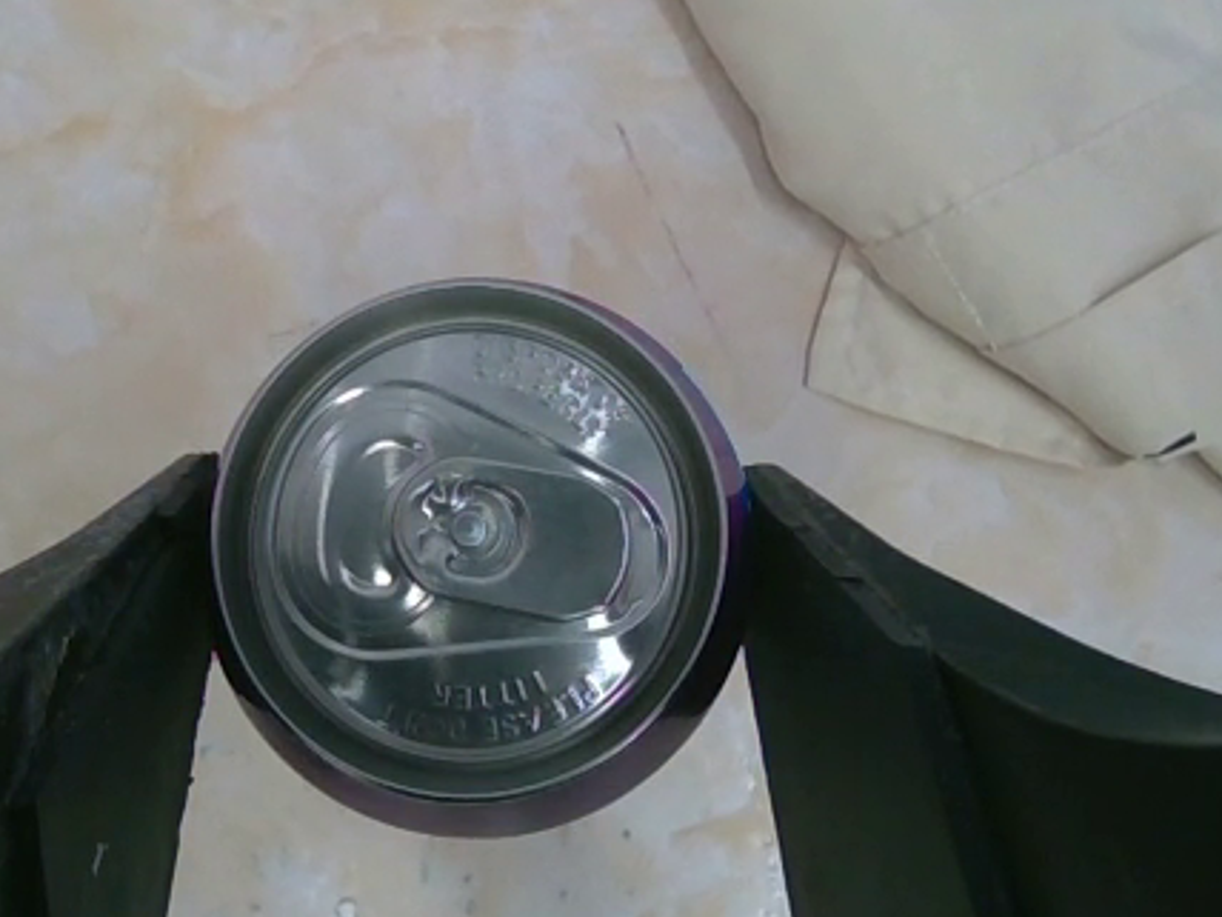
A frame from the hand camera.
The real width of the purple beverage can is roughly 0.06 m.
The depth at the purple beverage can is 0.12 m.
